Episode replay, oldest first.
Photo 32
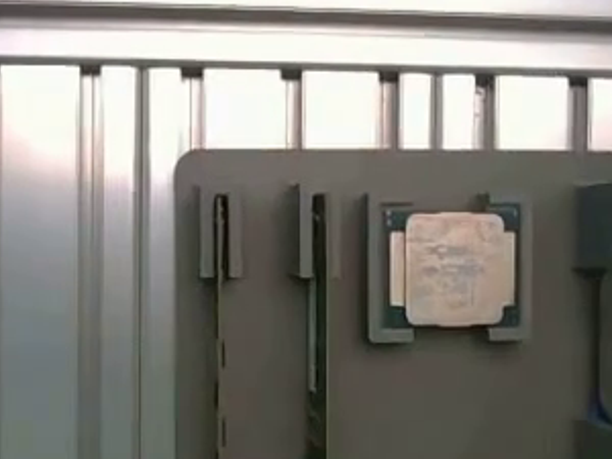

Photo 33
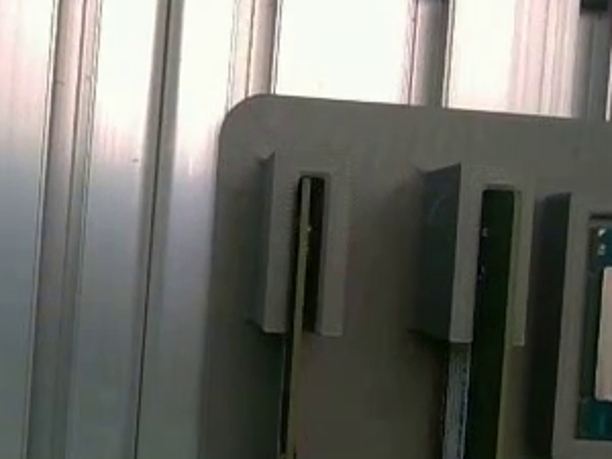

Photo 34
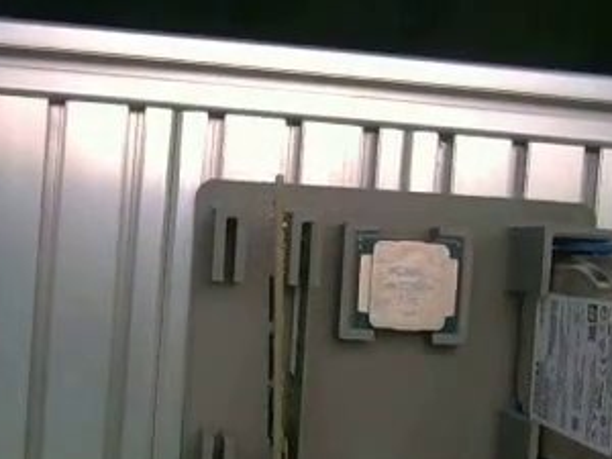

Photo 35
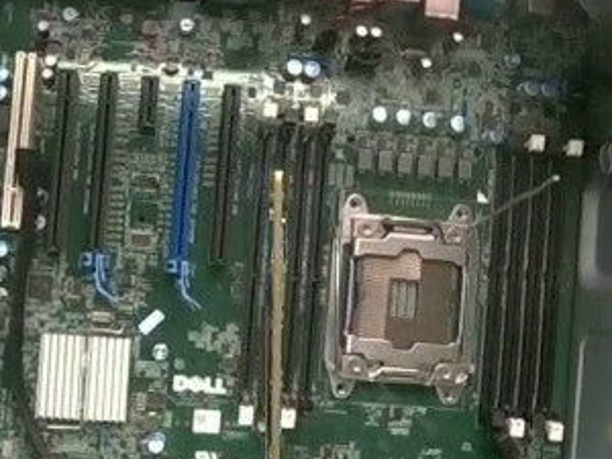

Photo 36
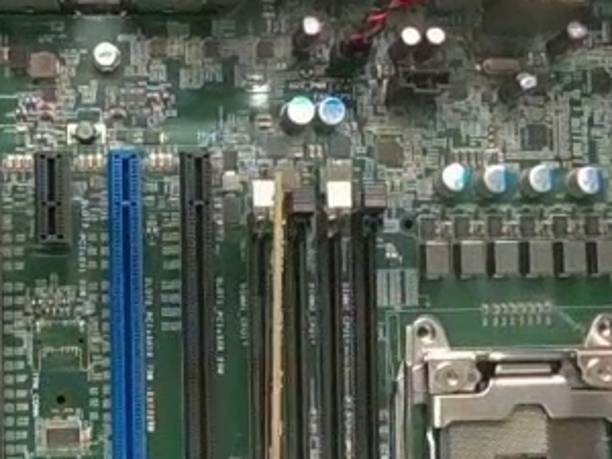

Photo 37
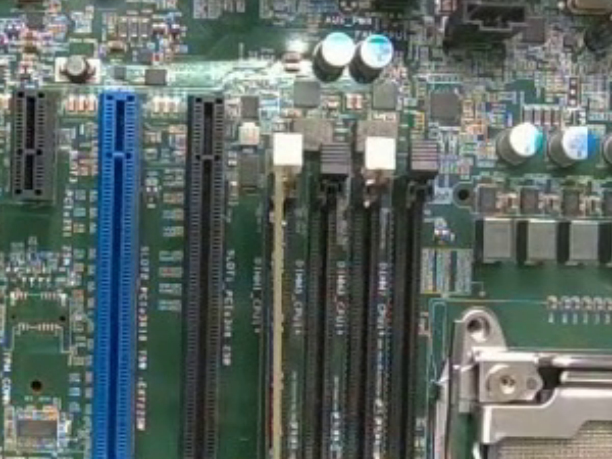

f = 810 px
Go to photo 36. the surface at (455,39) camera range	0.25 m.
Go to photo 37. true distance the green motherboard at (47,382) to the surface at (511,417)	0.11 m.
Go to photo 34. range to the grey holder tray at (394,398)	0.41 m.
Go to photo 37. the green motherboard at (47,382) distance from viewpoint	0.19 m.
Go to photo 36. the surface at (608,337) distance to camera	0.25 m.
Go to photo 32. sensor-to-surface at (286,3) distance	0.33 m.
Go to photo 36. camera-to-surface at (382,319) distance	0.24 m.
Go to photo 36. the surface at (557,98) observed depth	0.25 m.
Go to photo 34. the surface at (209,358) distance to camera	0.40 m.
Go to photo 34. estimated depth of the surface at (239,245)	0.38 m.
